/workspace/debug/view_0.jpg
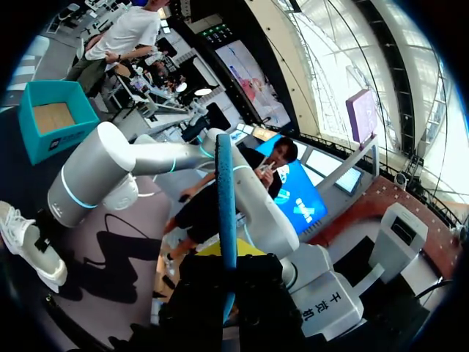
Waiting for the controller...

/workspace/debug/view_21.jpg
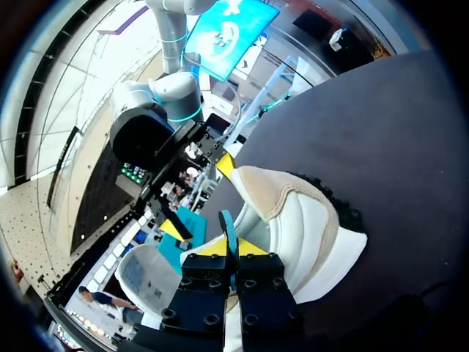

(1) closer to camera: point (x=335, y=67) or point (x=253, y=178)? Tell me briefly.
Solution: Depth-wise, of point (x=335, y=67) and point (x=253, y=178), the nearer is point (x=253, y=178).
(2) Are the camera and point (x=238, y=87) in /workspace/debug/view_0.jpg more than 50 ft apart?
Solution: Nope
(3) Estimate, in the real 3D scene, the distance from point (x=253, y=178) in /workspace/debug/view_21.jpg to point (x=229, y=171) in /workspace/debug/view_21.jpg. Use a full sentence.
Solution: The Euclidean distance from point (x=253, y=178) in /workspace/debug/view_21.jpg to point (x=229, y=171) in /workspace/debug/view_21.jpg measures 0.2 ft.
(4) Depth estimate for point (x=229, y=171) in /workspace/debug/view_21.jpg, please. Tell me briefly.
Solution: The scene depth at point (x=229, y=171) in /workspace/debug/view_21.jpg is 0.5 ft.
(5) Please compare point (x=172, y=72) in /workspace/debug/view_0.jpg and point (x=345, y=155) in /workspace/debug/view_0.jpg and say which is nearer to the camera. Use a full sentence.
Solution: In the comparison between point (x=172, y=72) in /workspace/debug/view_0.jpg and point (x=345, y=155) in /workspace/debug/view_0.jpg, the closer to the camera is point (x=345, y=155) in /workspace/debug/view_0.jpg.
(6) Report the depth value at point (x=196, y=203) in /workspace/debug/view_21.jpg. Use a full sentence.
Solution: Relative to the camera, point (x=196, y=203) in /workspace/debug/view_21.jpg sits at a depth of 6.8 ft.
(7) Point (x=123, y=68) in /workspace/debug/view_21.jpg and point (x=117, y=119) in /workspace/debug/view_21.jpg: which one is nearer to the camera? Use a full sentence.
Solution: Of point (x=117, y=119) in /workspace/debug/view_21.jpg and point (x=123, y=68) in /workspace/debug/view_21.jpg, the one nearer the lens is point (x=117, y=119) in /workspace/debug/view_21.jpg.
